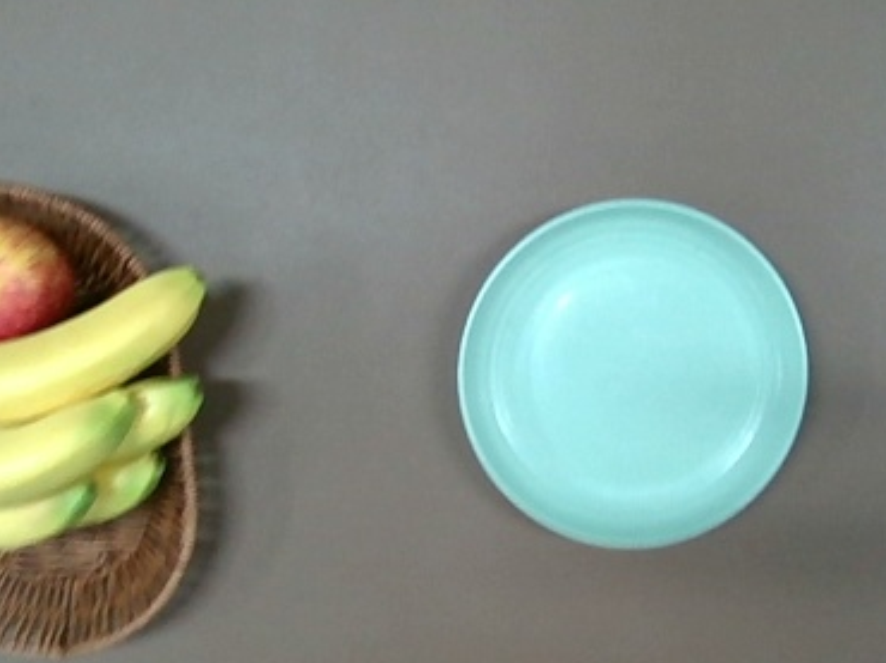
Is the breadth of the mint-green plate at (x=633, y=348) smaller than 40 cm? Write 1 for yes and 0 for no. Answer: 1
